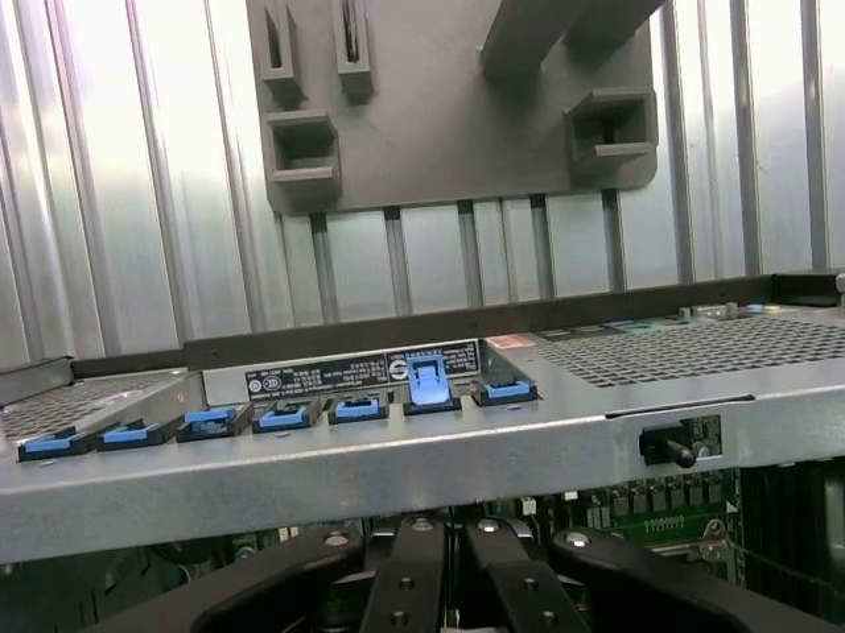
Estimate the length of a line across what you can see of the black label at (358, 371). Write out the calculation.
True span ≈ 11.9 cm
Edges: (247, 386), (476, 356)
Span in the image = √((476 - 247)² + (386 - 356)²) = 231 px
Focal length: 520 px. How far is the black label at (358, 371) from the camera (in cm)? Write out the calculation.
Depth = focal length × true span / span in the image = 520 × 11.9 / 231 = 26.8 cm
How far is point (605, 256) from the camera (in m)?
0.29
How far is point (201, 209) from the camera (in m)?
0.27
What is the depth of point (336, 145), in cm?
26.1
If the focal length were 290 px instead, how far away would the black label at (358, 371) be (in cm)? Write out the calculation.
Depth = focal length × true span / span in the image = 290 × 11.9 / 231 = 14.9 cm
